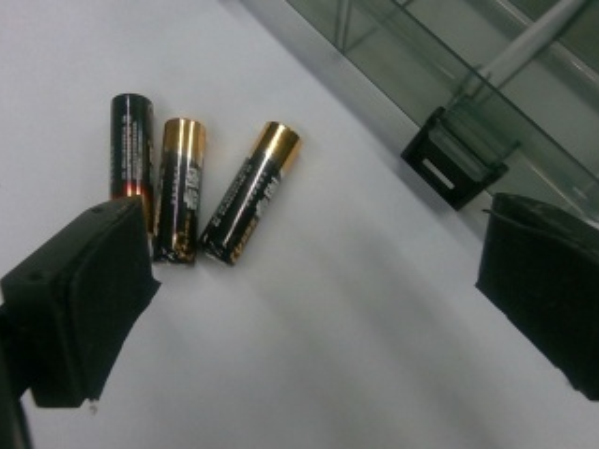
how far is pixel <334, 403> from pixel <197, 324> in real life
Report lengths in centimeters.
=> Just about 5.0 centimeters.
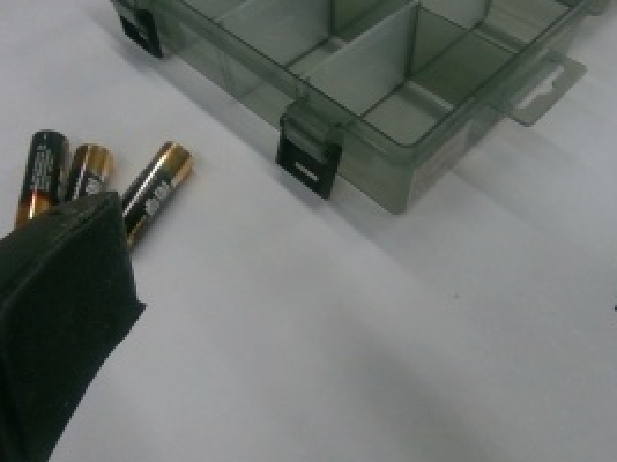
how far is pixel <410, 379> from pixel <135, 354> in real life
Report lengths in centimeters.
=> Just about 9.0 centimeters.
